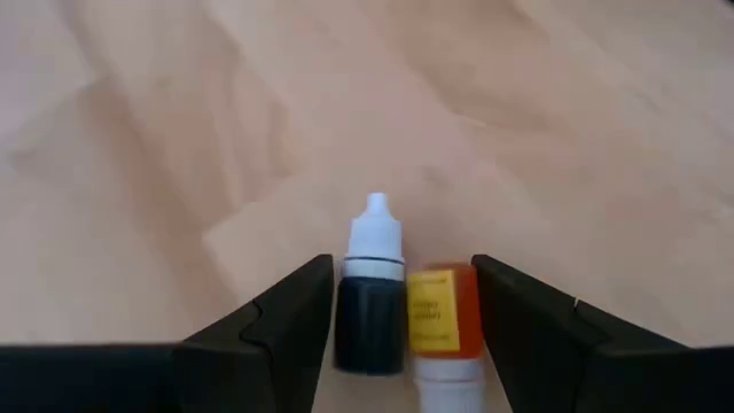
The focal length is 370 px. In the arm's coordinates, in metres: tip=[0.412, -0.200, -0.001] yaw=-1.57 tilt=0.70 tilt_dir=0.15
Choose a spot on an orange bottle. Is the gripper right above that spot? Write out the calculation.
Orange bottle: pixel (436, 312)
Going straight down, the gripper lands at: (404, 274)
Gap right in the image: about 0.008 m
Gap up in the image: about -0.011 m
Image right, in the arm's axes = (cos(yaw), sin(yaw)) = (cos(-1.57), sin(-1.57)) = (0.001, -1.000)
Image up, in the arm's axes = (-sin(yaw), cos(yaw)) = (1.000, 0.001)
Move = gap right * image right + gap up * image up = 0.008 * (0.001, -1.000) + (-0.011) * (1.000, 0.001) = (-0.011, -0.008) m
Target = tip + move = (0.412, -0.200) + (-0.011, -0.008) = (0.401, -0.208) m
Distance to move = sqrt((-0.011)^2 + (-0.008)^2) = 0.014 m
Lined up (within 0.02 m)? 0.014 < 0.02, so yes
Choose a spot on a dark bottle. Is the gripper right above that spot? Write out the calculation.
Dark bottle: pixel (369, 316)
Going straight down, the gripper lands at: (404, 274)
Gap right in the image: about -0.009 m
Gap up in the image: about -0.012 m
Image right, in the arm's axes = (cos(yaw), sin(yaw)) = (cos(-1.57), sin(-1.57)) = (0.001, -1.000)
Image up, in the arm's axes = (-sin(yaw), cos(yaw)) = (1.000, 0.001)
Move = gap right * image right + gap up * image up = -0.009 * (0.001, -1.000) + (-0.012) * (1.000, 0.001) = (-0.012, 0.009) m
Target = tip + move = (0.412, -0.200) + (-0.012, 0.009) = (0.400, -0.191) m
Distance to move = sqrt((-0.012)^2 + 0.009^2) = 0.015 m
Lined up (within 0.02 m)? 0.015 < 0.02, so yes
